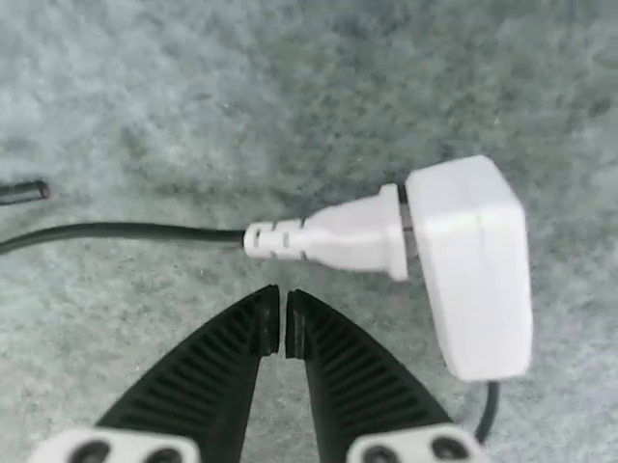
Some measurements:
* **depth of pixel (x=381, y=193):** 108 mm.
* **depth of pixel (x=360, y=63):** 99 mm.
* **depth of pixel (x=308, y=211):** 119 mm.
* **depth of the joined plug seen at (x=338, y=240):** 99 mm.
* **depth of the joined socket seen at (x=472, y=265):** 91 mm.
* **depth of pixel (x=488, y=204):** 88 mm.
